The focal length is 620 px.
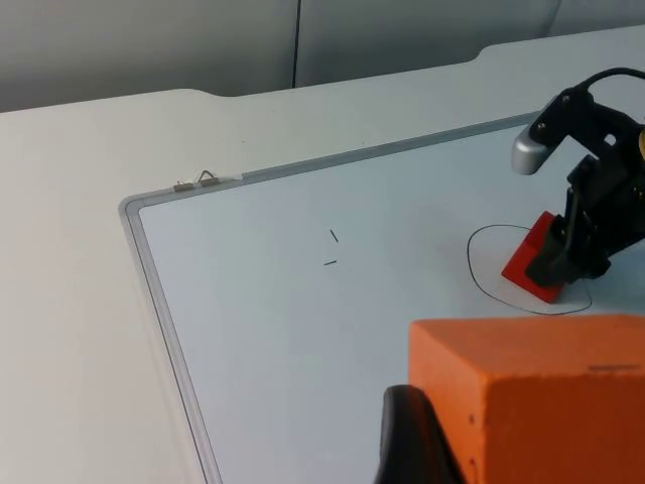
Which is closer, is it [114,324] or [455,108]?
[114,324]

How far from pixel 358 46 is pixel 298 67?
0.085 metres

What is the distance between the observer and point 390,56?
0.860 meters

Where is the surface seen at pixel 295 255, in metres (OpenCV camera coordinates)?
(-0.028, 0.002, 0.573)

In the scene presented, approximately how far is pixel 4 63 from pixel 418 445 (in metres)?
0.742

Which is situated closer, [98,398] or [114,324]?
[98,398]

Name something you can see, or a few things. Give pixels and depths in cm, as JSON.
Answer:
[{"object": "orange cube", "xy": [528, 393], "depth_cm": 9.2}]

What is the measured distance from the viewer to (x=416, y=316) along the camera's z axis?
1.775 ft

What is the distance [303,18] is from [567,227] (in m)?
0.445

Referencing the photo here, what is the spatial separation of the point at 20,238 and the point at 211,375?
229 mm

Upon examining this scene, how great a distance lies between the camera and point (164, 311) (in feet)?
1.713

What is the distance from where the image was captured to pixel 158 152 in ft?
2.157

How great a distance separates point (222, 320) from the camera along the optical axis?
0.520 m

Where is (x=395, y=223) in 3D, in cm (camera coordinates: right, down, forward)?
(6.9, -2.9, 61.2)

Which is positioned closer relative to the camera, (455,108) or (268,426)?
(268,426)

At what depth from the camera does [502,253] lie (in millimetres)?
598

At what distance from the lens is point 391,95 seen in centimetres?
77.0

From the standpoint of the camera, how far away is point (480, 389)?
9.3cm
